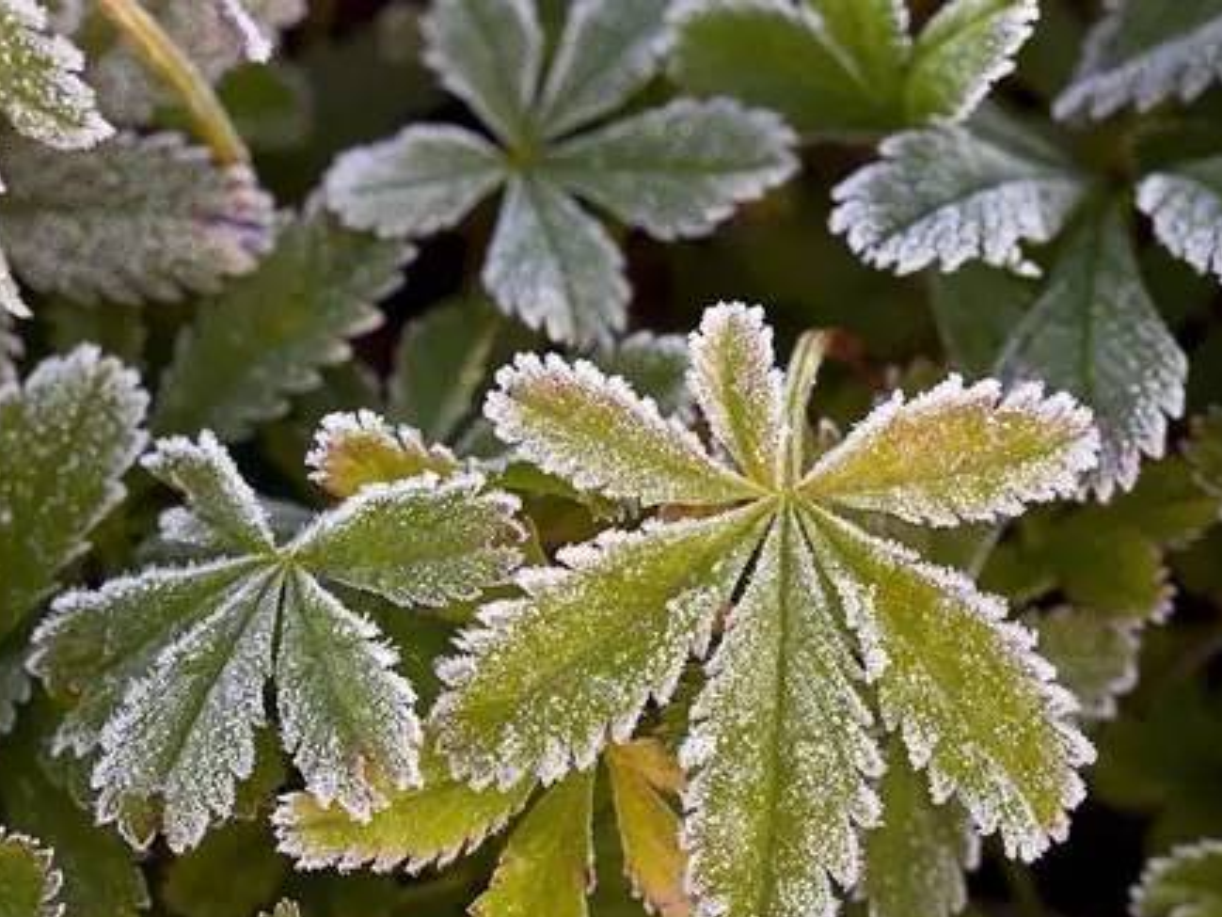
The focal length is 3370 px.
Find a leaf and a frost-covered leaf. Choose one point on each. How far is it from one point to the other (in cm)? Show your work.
Leaf: at (777, 766), depth ≈ 39.8 cm
Frost-covered leaf: at (960, 689), depth ≈ 39.9 cm
Difference in the image plane ≈ 2.3 cm
Depth difference = 39.9 - 39.8 = 0.1 cm
Distance = √(difference in the image plane² + depth difference²) = √(2.3² + 0.1²) = 2.3 cm
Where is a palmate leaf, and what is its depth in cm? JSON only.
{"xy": [252, 633], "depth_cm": 40.6}
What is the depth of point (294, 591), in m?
0.407
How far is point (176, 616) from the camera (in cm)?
41.4
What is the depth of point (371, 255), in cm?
48.4
